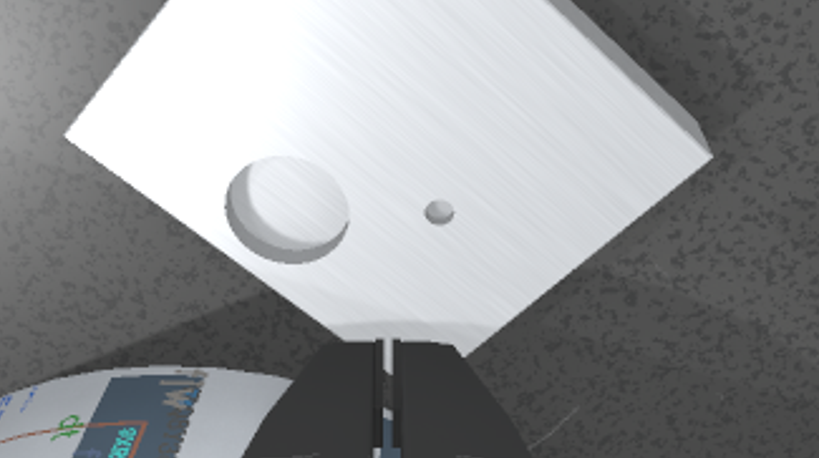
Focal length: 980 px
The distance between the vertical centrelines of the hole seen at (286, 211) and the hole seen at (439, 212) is 3.4 cm.
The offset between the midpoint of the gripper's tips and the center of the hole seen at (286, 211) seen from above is 4.1 cm.
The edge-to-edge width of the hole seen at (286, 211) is 2.8 cm.
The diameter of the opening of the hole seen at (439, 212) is 0.7 cm.
